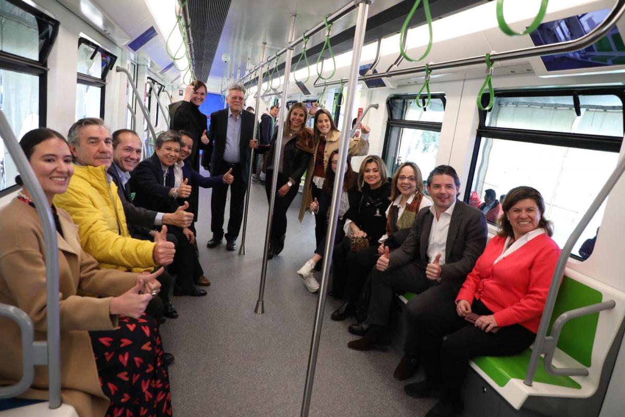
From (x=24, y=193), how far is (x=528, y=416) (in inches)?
97.7

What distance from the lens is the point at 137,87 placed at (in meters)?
7.44

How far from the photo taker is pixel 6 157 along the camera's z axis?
3039 millimetres

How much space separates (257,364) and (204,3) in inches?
133

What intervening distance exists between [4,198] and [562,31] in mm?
3782

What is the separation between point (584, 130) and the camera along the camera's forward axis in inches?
119

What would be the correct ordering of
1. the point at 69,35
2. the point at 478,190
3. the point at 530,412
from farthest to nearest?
the point at 478,190 → the point at 69,35 → the point at 530,412

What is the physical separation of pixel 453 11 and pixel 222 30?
127 inches

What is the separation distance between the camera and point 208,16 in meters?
4.60

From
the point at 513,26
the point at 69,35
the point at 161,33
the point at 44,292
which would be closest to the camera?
the point at 44,292

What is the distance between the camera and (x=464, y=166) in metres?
4.12

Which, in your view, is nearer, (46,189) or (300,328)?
(46,189)

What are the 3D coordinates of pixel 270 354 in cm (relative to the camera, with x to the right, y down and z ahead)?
(-29, 100, 283)

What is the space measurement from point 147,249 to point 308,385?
3.39 ft

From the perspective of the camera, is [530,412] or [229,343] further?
[229,343]

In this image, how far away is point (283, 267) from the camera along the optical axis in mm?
4551

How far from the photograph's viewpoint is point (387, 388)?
8.63 feet

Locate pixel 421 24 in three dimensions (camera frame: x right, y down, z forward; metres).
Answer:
(0.96, -1.61, 3.61)

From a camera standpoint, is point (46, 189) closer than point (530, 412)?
Yes

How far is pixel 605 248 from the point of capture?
232cm

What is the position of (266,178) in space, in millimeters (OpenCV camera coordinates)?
(-545, -354, 4879)

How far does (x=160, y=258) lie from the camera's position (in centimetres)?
201

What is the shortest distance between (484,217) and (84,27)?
12.5 ft
